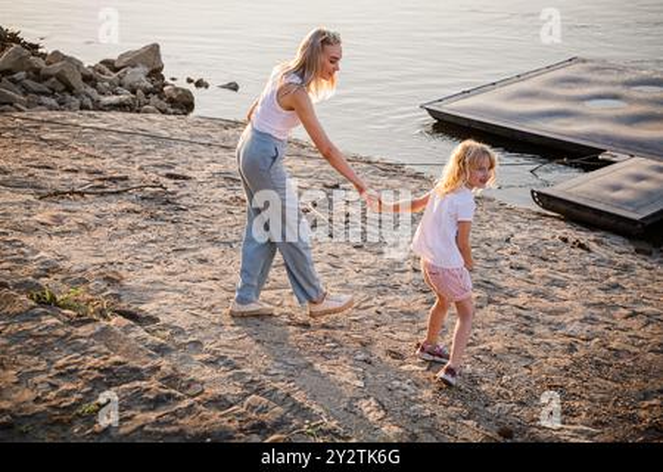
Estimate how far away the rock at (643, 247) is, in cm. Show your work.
Endpoints: (632, 244), (655, 248)
Physical size ≈ 28.0 cm
Size in the image = √((655 - 632)² + (248 - 244)²) = 23 px
Focal length ≈ 690 px
Distance from the camera = focal length × physical size / size in the image = 690 × 28.0 / 23 = 840.0 cm
